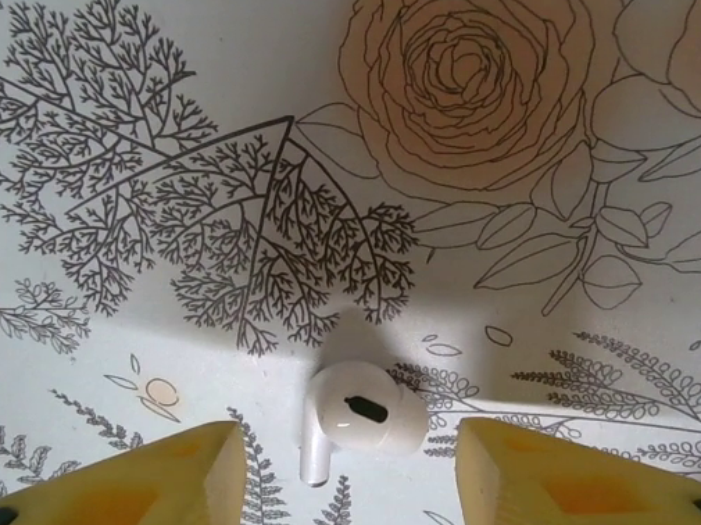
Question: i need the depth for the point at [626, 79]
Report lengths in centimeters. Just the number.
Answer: 7.7

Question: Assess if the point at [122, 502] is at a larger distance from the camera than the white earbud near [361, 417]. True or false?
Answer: false

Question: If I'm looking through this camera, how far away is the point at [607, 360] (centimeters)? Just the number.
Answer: 9.6

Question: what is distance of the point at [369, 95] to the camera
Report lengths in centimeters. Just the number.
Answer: 8.4

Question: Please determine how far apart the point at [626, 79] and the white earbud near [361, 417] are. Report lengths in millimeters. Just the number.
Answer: 69

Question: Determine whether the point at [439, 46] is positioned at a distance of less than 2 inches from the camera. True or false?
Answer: false

